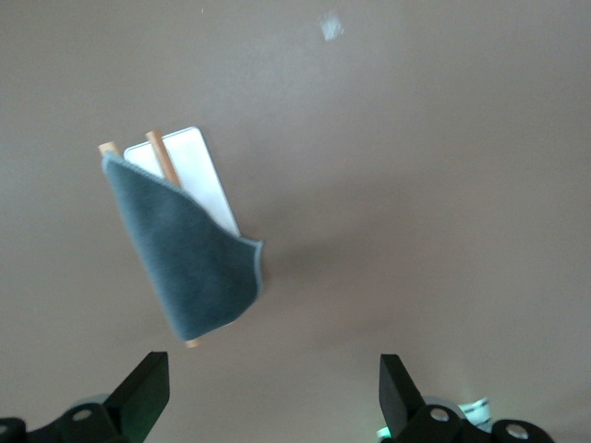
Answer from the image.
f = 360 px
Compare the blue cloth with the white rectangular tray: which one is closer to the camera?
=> the blue cloth
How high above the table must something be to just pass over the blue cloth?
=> around 13.8 centimeters
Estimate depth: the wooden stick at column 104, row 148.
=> around 35.5 centimeters
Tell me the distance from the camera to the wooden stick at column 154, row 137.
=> around 37.9 centimeters
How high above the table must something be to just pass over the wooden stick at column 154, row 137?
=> around 10.6 centimeters
